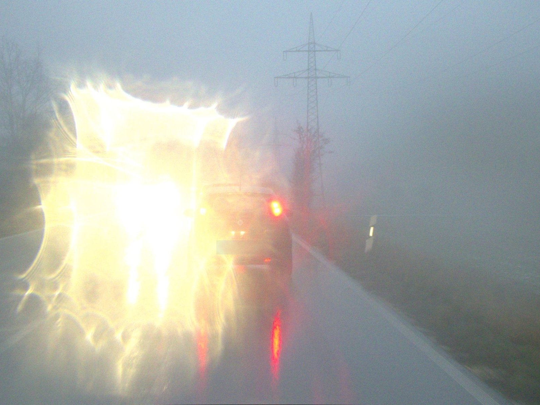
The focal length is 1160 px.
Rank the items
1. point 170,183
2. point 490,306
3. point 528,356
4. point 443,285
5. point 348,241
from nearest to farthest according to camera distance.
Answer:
point 528,356 → point 490,306 → point 443,285 → point 348,241 → point 170,183

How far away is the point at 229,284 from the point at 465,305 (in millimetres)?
5080

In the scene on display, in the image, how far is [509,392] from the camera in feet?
28.4

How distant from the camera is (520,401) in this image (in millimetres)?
8429

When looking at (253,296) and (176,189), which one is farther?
(176,189)

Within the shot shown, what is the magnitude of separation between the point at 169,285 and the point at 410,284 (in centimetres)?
356

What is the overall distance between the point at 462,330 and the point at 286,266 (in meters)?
5.98

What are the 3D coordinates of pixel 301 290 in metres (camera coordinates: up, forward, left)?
(-1.30, 17.19, -0.46)

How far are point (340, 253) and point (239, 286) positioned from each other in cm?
617

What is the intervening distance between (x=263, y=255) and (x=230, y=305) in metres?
0.89

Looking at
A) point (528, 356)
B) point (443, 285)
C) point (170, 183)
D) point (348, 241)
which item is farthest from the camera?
point (170, 183)

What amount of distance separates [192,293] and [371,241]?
6.61 metres

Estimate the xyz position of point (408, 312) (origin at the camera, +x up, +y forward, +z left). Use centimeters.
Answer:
(-135, 1428, -170)

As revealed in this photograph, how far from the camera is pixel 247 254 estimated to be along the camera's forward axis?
17.3 metres

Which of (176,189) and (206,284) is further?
(176,189)

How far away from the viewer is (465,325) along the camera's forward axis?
468 inches

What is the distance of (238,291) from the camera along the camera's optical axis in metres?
17.3

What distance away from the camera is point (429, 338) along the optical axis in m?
11.7

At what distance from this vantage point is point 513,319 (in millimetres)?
11207

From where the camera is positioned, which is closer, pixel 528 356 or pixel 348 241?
pixel 528 356

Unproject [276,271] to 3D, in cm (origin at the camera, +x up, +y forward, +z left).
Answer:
(-103, 1736, -10)

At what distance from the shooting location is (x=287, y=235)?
17.4 metres

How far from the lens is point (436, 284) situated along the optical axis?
15.9m
